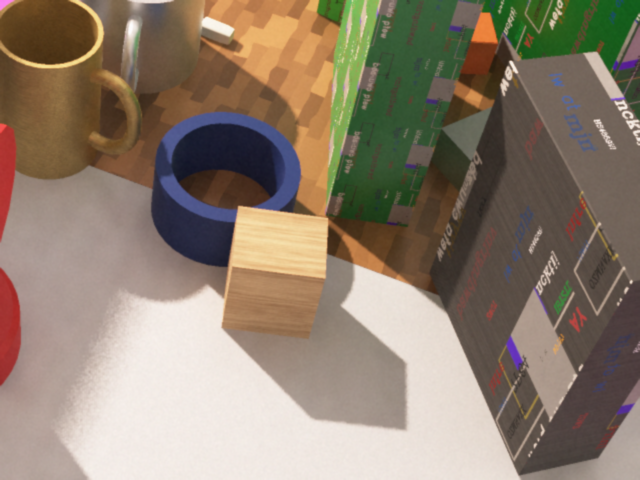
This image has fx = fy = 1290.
Query: What's the camera depth reading for the box @ [550, 261]? I need it in centimetres. Reply in plain English.
Result: Its depth is about 71.8cm.
Query: Tell me the distance from the camera to the mug @ [150, 40]. I need it in centimetres. Reply in plain English.
Result: Maybe 90.8cm.
Query: What's the depth of point [627, 21] in this frame? I need it in centimetres. Reply in plain English.
Result: The depth is 87.5cm.
Query: Please tell me the depth of the block @ [275, 272] as seen from the camera. I need it in centimetres. Reply in plain English.
Result: The depth is 78.3cm.
Query: Estimate the real-world distance between the block @ [275, 272] and the box @ [550, 261]. I need it in centimetres. Reply in plain English.
Result: Estimated: 16.9cm.
